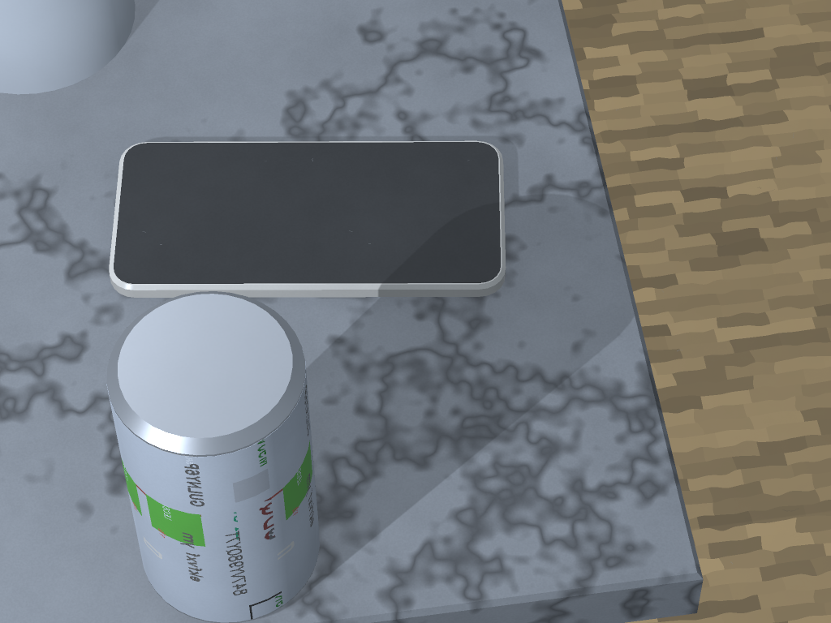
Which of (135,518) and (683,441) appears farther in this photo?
(683,441)

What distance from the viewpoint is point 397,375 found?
0.931 m

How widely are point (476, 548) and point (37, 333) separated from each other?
19.9cm

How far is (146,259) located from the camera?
95.5 centimetres

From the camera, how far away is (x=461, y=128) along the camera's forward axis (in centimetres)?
100.4

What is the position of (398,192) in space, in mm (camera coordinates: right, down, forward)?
(-7, -49, 974)

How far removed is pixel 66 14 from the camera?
3.239ft

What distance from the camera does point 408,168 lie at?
98.1cm

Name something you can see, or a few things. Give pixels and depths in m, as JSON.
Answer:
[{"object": "can", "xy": [217, 453], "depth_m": 0.770}]

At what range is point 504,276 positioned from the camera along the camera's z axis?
952mm

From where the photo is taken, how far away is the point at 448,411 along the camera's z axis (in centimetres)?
92.1

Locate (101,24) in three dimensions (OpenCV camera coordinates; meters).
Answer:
(-0.133, -0.122, 1.008)

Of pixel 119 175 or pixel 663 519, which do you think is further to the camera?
pixel 119 175

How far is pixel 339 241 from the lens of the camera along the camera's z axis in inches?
37.76

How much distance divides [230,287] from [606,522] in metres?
0.179

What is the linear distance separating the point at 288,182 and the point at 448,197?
0.217ft

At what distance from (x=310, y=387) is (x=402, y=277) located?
60mm

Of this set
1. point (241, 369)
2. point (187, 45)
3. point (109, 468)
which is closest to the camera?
point (241, 369)
